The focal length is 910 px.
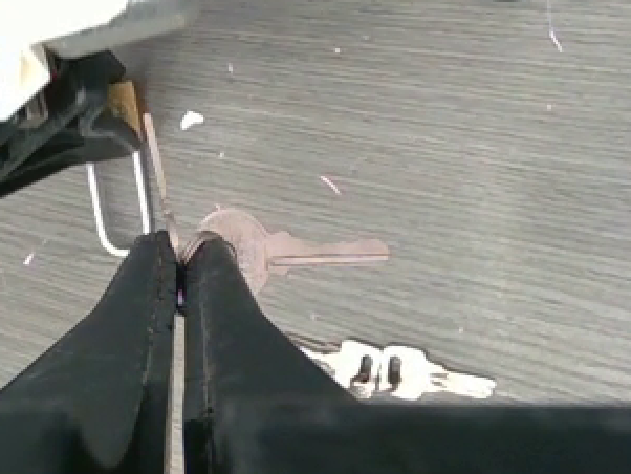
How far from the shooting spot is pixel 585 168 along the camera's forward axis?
1.037 ft

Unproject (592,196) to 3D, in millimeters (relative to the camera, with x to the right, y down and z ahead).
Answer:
(91, -15, 317)

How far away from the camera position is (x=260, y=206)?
1.184 ft

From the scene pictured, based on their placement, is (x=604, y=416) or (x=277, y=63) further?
(x=277, y=63)

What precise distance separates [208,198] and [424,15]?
112mm

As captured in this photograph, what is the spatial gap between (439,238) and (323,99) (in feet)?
0.22

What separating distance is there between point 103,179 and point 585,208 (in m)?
0.19

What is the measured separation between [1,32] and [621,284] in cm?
21.5

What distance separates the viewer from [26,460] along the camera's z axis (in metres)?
0.04

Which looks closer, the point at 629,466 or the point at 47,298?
the point at 629,466

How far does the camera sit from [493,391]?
337 millimetres

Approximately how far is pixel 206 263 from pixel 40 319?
0.995 feet

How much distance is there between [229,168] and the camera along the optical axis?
36.3 centimetres

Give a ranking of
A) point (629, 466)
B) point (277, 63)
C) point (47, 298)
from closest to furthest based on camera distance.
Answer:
point (629, 466)
point (277, 63)
point (47, 298)

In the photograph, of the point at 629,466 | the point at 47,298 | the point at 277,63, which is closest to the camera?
the point at 629,466

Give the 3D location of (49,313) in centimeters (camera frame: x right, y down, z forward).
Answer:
(-12.1, 3.5, 40.5)

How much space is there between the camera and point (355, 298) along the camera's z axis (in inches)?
13.85

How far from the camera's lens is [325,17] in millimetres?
341

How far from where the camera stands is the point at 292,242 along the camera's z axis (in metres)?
0.36

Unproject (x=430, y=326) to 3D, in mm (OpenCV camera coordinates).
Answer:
(40, 31, 342)

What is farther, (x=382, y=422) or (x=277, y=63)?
(x=277, y=63)

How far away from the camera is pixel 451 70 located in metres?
0.33
